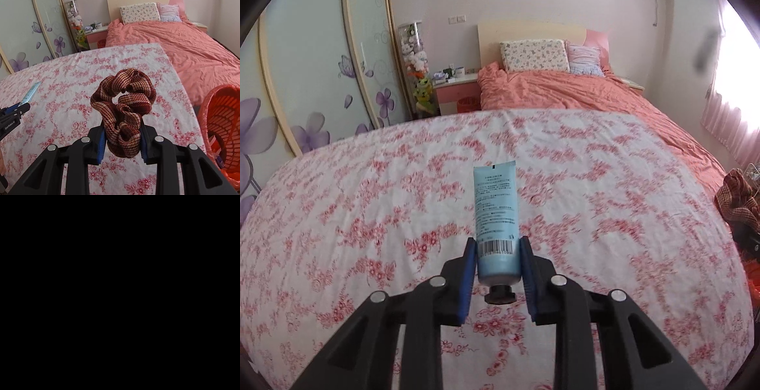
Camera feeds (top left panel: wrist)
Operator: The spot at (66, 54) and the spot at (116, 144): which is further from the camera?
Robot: the spot at (66, 54)
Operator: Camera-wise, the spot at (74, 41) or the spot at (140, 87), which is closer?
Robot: the spot at (140, 87)
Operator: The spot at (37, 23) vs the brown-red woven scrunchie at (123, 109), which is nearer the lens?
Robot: the brown-red woven scrunchie at (123, 109)
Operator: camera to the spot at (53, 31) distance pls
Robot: 1411 mm
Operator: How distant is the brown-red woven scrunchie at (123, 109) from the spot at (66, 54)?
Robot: 2184 mm
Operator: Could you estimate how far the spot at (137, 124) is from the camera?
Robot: 91 mm
